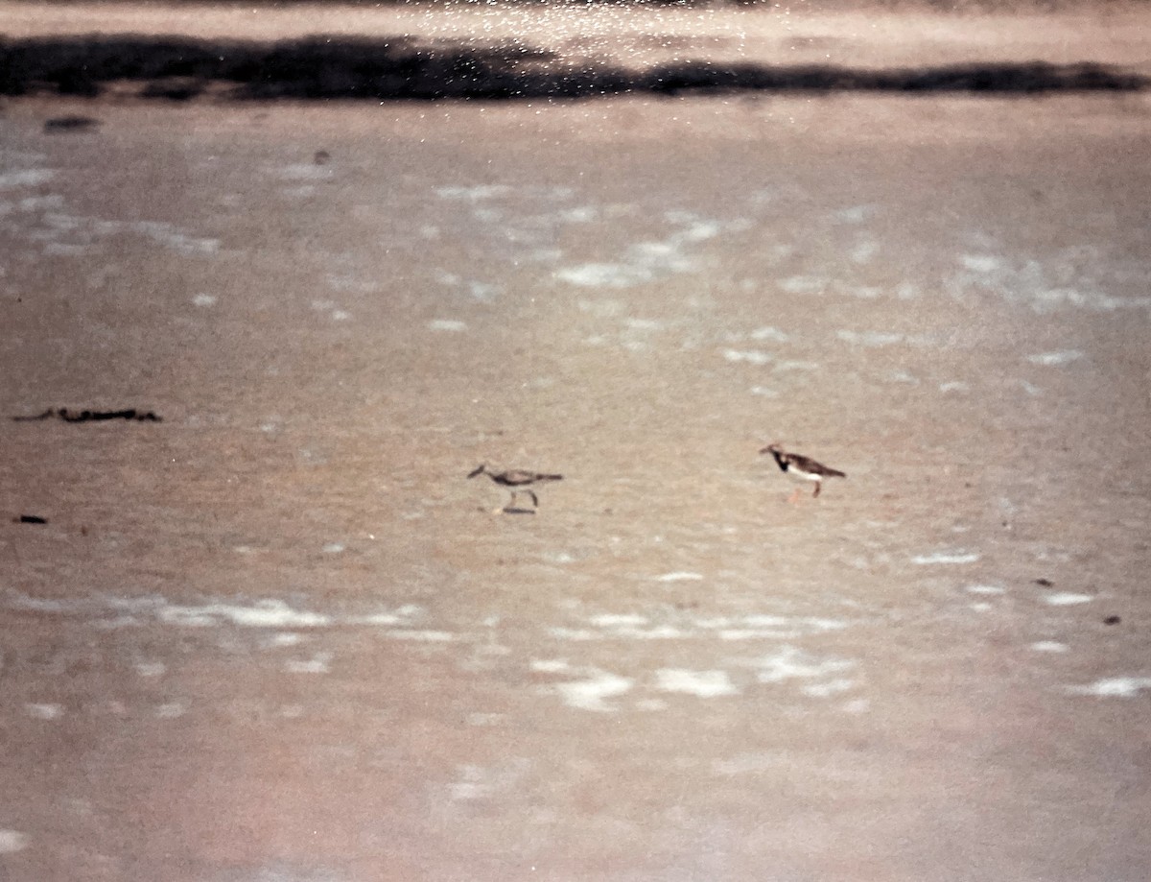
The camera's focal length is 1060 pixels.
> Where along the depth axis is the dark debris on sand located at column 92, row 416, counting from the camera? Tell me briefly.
Its depth is about 2.65 meters.
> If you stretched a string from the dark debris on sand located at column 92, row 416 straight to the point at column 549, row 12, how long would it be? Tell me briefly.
The distance is about 1.54 meters.
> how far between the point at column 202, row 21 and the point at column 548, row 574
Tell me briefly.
Approximately 1.65 meters.
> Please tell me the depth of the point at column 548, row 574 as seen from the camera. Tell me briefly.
Close to 2.66 meters.
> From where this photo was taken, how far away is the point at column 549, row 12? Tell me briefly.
Estimated at 2.72 meters.
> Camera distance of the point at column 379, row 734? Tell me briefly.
2.65 meters or so.
